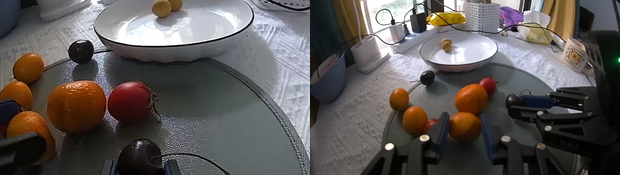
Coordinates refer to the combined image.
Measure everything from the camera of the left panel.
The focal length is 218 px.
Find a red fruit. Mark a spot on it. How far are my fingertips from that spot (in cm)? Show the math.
Where the fingertips would meet: at (141, 168), depth ≈ 12.9 cm
Red fruit: at (130, 101), depth ≈ 14.5 cm
Ahead = object depth - fingertip depth = 14.5 - 12.9 = 1.6 cm
Right of the fingertips ≈ -0.7 cm
Down from the fingertips ≈ -4.1 cm
Straight-line distance = sqrt(ahead^2 + right^2 + down^2) = sqrt(1.6^2 + (-0.7)^2 + (-4.1)^2) = 4.5 cm
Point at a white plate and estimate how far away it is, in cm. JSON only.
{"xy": [213, 26], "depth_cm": 22.5}
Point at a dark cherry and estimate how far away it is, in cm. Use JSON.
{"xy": [141, 166], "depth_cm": 11.4}
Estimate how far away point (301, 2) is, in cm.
22.6
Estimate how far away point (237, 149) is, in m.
0.131
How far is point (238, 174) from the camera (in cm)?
11.9
